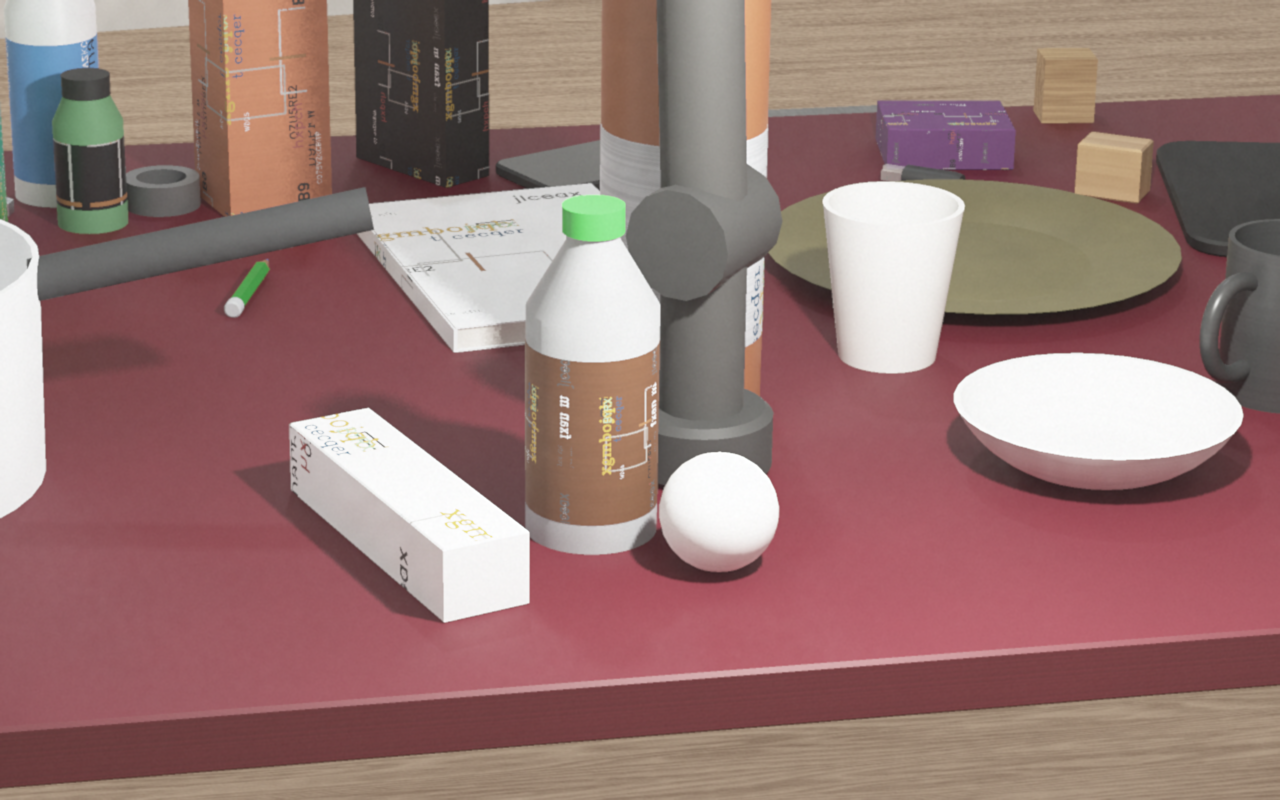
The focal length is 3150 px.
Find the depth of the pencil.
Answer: 1.8 meters.
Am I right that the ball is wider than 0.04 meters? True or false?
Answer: True.
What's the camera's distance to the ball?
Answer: 1.5 meters.
